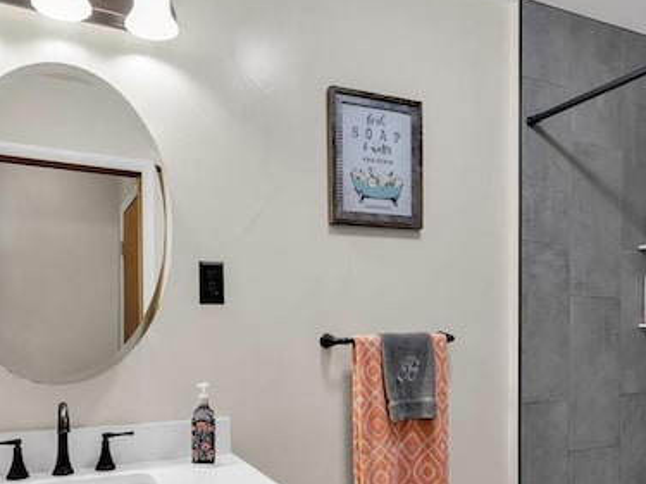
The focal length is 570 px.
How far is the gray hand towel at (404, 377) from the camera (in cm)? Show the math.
Opposite edges: (406, 332), (412, 420)
True span ≈ 30.1 cm
Span in the image = sqrt((412 - 406)^2 + (420 - 332)^2) = 88 px
Distance = focal length * true span / span in the image = 570 * 30.1 / 88 = 195.0 cm
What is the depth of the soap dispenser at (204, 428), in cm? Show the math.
Opposite edges: (203, 382), (202, 464)
True span ≈ 23.4 cm
Span in the image = sqrt((203 - 202)^2 + (464 - 382)^2) = 82 px
Distance = focal length * true span / span in the image = 570 * 23.4 / 82 = 162.7 cm
